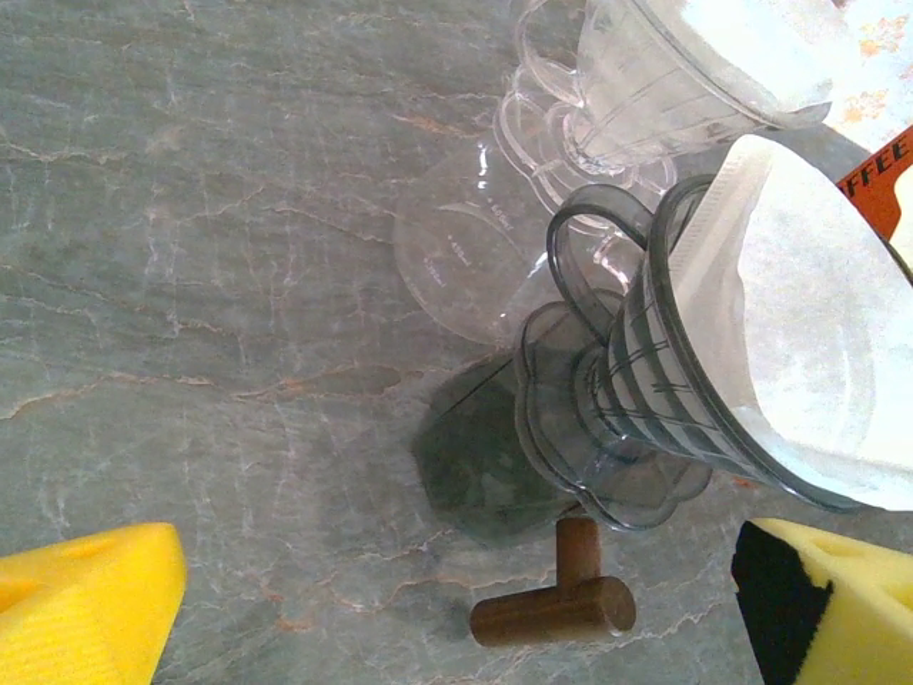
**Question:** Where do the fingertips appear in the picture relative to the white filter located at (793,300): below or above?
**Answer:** below

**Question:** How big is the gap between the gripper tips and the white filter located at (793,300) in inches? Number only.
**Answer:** 4.3

